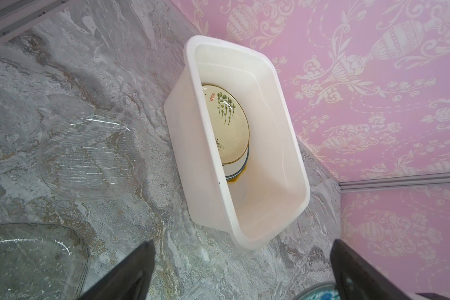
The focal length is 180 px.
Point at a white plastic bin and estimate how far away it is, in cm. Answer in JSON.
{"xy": [276, 169], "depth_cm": 45.1}
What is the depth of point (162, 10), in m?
0.475
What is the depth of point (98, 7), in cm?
37.2
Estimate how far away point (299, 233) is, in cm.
63.7
